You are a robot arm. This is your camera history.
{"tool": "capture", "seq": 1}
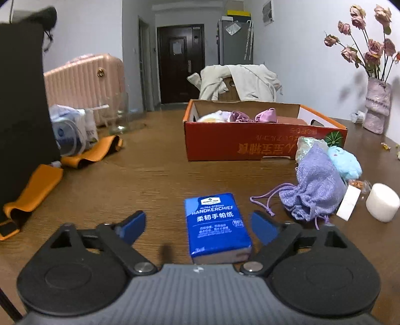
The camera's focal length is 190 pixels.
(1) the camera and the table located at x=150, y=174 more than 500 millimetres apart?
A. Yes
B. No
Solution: B.
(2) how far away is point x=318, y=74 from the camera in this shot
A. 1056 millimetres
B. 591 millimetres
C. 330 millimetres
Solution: A.
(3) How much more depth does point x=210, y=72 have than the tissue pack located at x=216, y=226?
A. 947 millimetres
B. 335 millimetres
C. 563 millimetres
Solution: A.
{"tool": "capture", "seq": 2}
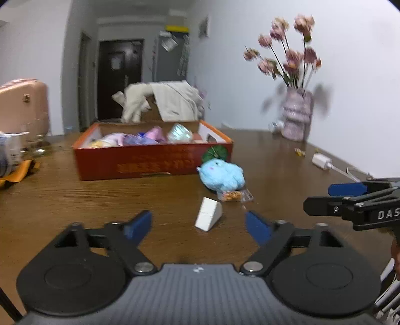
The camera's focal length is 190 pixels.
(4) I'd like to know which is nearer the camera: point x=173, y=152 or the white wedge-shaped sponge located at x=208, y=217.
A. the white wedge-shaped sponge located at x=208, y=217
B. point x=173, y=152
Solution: A.
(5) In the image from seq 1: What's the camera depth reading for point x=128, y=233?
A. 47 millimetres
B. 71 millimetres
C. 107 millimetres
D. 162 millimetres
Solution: C.
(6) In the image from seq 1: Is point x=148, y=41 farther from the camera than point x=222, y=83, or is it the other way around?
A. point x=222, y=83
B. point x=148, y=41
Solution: B.
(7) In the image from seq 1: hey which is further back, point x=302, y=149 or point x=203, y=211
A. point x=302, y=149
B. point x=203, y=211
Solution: A.
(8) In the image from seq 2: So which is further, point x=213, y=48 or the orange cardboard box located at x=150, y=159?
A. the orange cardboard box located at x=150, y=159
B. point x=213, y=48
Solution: B.
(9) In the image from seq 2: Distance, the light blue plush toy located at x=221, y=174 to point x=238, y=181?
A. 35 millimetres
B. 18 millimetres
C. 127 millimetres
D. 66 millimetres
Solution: A.
